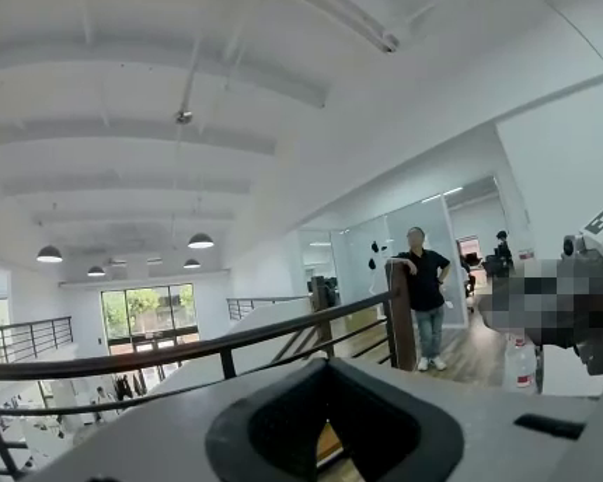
Looking at this photo, is pixel <348, 138> or pixel <431, 182> farther from where the picture was taken?
1) pixel <431, 182>
2) pixel <348, 138>
=> 1
Looking at this photo, is pixel <246, 81> or pixel <133, 334> farther from where the picture was taken?
1) pixel <246, 81>
2) pixel <133, 334>
=> 2
Looking at this photo, is pixel <365, 254> or pixel <184, 266> farther from where the picture was taken?
1) pixel <184, 266>
2) pixel <365, 254>
=> 1
